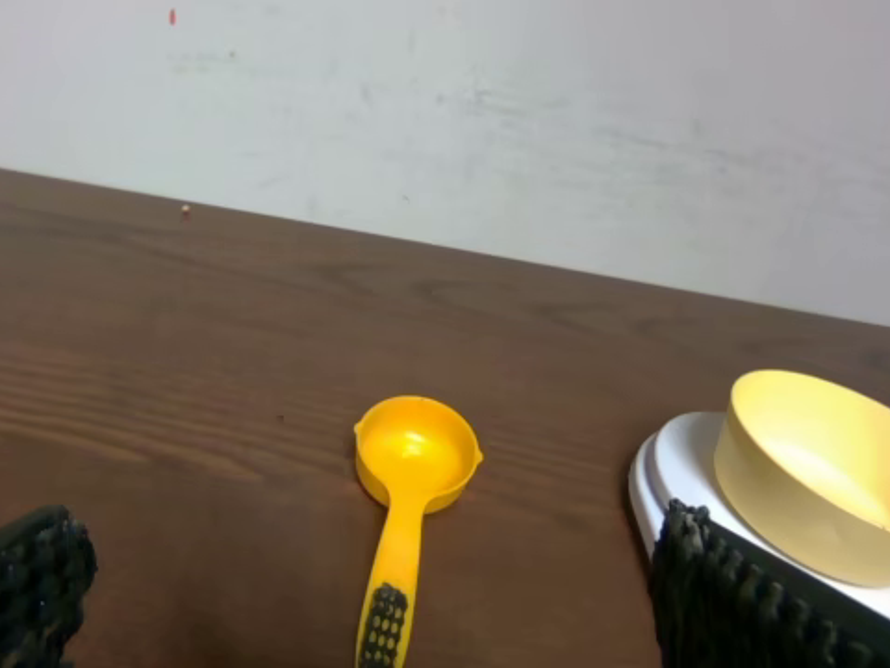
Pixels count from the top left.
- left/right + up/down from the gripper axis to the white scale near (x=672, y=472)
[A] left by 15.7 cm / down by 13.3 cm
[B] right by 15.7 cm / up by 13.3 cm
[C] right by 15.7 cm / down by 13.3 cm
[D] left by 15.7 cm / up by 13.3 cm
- [C]
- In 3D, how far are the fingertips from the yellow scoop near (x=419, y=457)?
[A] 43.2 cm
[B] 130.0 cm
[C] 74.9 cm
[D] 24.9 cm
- [D]
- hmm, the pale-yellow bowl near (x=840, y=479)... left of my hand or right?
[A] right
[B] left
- [A]
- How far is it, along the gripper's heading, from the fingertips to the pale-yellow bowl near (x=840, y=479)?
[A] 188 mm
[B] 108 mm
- [A]
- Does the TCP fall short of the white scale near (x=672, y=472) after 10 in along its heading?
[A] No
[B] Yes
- [A]
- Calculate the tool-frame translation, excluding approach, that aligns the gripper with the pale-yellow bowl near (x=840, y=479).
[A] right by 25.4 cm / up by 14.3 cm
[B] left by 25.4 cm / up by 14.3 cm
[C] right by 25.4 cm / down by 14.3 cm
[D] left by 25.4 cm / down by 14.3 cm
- [C]
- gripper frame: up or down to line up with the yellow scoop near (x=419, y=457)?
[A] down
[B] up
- [A]
